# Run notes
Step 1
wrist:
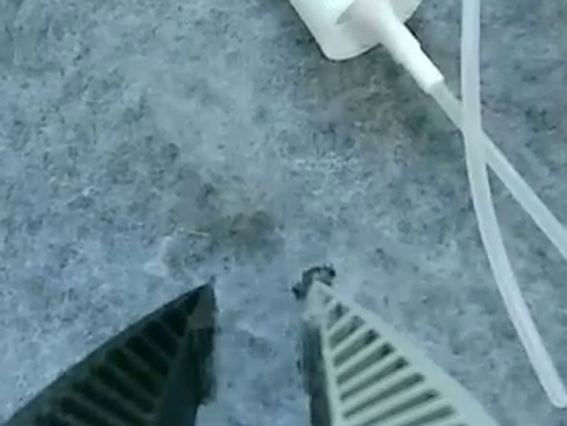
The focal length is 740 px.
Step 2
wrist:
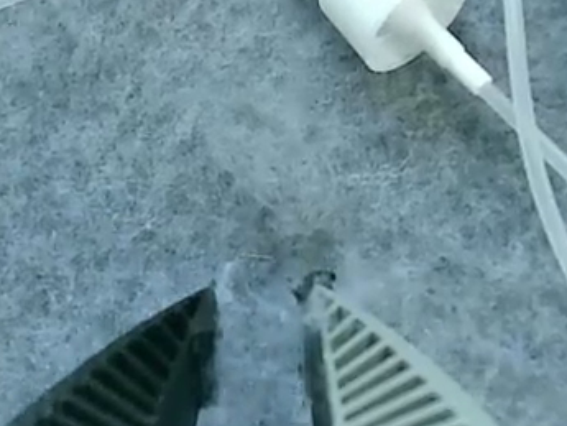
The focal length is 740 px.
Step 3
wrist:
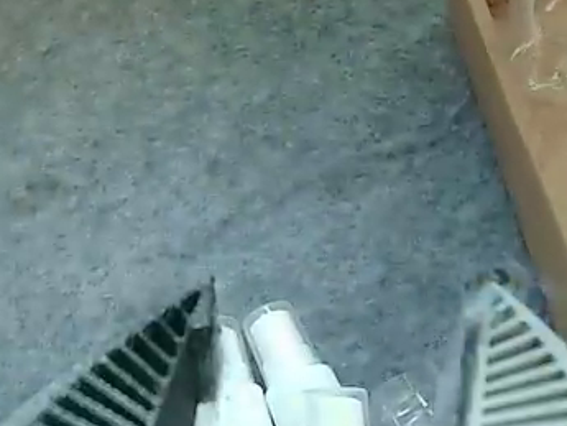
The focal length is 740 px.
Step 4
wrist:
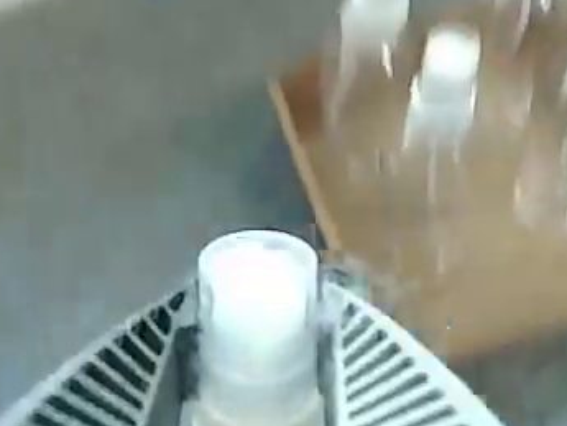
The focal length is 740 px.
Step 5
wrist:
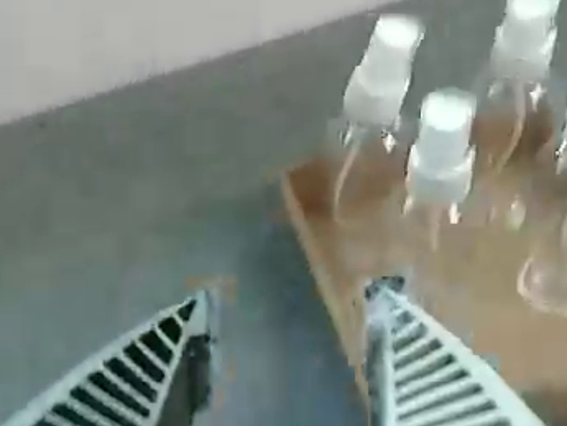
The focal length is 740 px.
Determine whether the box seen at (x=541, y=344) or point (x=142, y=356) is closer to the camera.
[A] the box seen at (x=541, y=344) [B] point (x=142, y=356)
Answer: B
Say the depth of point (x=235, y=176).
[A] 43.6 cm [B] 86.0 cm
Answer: A
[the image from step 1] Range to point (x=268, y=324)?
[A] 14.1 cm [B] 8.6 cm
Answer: A
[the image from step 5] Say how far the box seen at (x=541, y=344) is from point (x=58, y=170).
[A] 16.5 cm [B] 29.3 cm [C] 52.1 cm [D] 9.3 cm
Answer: B
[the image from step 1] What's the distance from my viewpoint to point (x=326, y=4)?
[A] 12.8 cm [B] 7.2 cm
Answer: A
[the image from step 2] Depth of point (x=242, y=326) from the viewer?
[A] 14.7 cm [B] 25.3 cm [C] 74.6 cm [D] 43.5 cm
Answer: A
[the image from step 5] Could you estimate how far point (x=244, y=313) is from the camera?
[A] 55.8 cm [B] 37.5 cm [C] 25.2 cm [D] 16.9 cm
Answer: B
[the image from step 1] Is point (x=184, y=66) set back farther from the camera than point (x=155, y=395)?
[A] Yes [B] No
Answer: A
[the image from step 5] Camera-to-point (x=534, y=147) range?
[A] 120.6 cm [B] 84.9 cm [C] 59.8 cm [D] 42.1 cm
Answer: D
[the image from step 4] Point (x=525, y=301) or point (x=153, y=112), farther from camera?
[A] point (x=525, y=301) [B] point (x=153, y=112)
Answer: B
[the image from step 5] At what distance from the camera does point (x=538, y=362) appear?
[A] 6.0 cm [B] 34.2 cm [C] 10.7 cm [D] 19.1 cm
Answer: B
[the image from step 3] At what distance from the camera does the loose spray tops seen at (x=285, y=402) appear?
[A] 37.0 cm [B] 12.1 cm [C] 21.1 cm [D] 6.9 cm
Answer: C
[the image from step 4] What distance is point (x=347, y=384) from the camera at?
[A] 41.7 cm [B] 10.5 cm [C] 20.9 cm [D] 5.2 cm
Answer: B
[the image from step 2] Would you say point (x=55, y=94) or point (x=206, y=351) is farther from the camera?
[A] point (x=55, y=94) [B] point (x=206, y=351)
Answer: A
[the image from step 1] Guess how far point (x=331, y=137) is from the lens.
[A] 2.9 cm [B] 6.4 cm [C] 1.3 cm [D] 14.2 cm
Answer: D
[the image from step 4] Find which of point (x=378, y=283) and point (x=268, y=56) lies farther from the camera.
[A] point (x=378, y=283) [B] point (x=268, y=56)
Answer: B
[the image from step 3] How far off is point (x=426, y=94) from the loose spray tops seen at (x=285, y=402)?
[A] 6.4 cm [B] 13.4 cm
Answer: B
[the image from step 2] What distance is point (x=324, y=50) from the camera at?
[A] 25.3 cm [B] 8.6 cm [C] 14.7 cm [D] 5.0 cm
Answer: C
